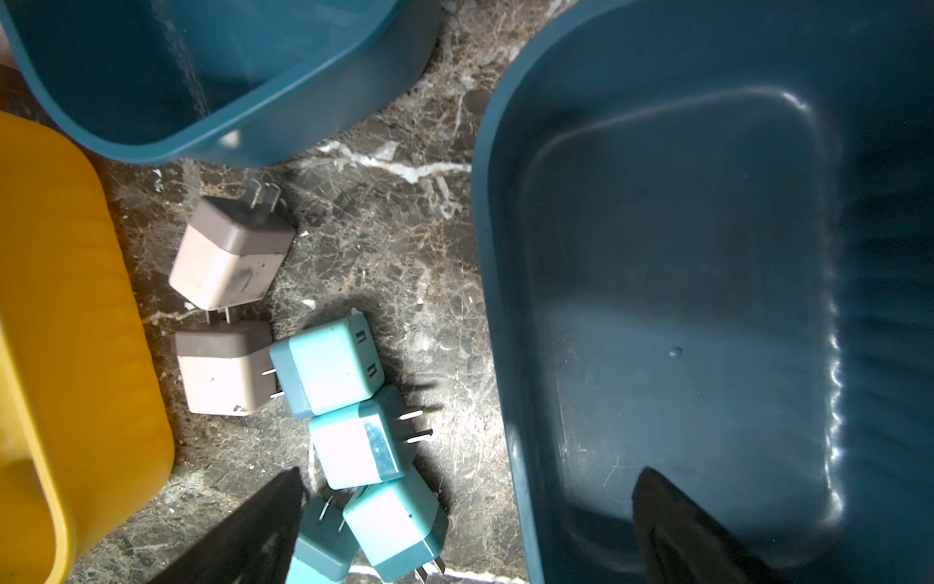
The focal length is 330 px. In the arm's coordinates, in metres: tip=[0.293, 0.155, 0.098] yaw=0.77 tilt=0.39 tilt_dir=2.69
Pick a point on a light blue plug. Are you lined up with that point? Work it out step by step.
Light blue plug: pixel (329, 368)
Spot straight below the gripper: (486, 379)
Gap right in the image ≈ -0.077 m
Gap up in the image ≈ 0.010 m
Image right, in the arm's axes = (cos(yaw), sin(yaw)) = (cos(0.77), sin(0.77)) = (0.718, 0.696)
Image up, in the arm's axes = (-sin(yaw), cos(yaw)) = (-0.696, 0.718)
Move = gap right × image right + gap up × image up = -0.077 × (0.718, 0.696) + 0.010 × (-0.696, 0.718) = (-0.062, -0.046) m
Target = tip + move = (0.293, 0.155) + (-0.062, -0.046) = (0.231, 0.109) m
Distance to move = √((-0.062)² + (-0.046)²) = 0.077 m
Lined up (within 0.02 m)? 0.077 ≥ 0.02, so no
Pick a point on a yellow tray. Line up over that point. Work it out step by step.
Yellow tray: pixel (85, 434)
Spot straight below the gripper: (486, 379)
Gap right in the image ≈ -0.198 m
Gap up in the image ≈ -0.022 m
Image right, in the arm's axes = (cos(yaw), sin(yaw)) = (cos(0.77), sin(0.77)) = (0.718, 0.696)
Image up, in the arm's axes = (-sin(yaw), cos(yaw)) = (-0.696, 0.718)
Move = gap right × image right + gap up × image up = -0.198 × (0.718, 0.696) + (-0.022) × (-0.696, 0.718) = (-0.127, -0.154) m
Target = tip + move = (0.293, 0.155) + (-0.127, -0.154) = (0.166, 0.001) m
Distance to move = √((-0.127)² + (-0.154)²) = 0.200 m
Lined up to begin with (within 0.02 m)? 0.200 ≥ 0.02, so no
